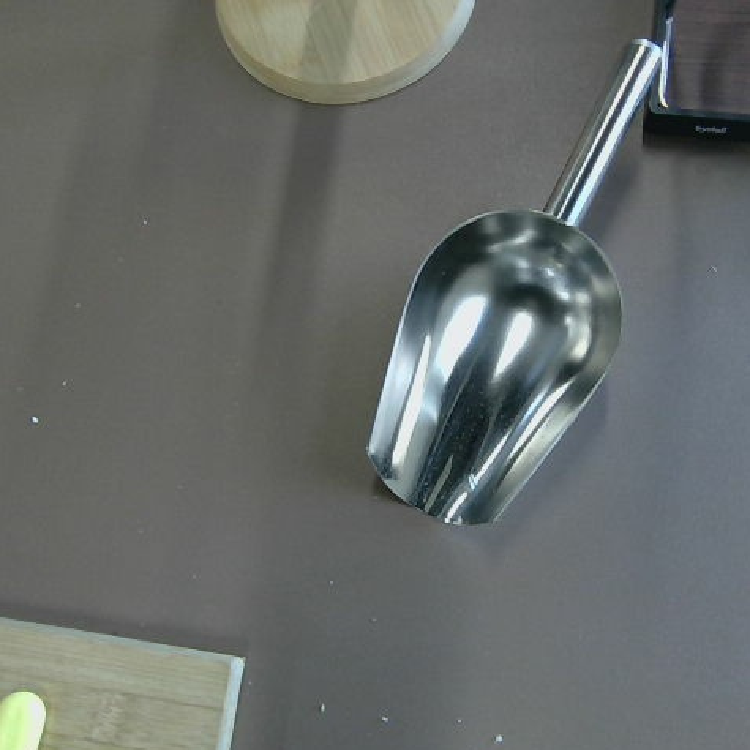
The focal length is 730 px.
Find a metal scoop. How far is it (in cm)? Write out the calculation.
Location: (510, 327)
Opposite edges: (419, 508), (651, 43)
Span in the image = sqrt((651 - 419)^2 + (508 - 43)^2) = 520 px
True span: about 24.0 cm
Distance = focal length * true span / span in the image = 730 * 24.0 / 520 = 33.7 cm
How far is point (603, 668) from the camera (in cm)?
33.0
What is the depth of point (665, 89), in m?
0.385
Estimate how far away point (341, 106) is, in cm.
40.7
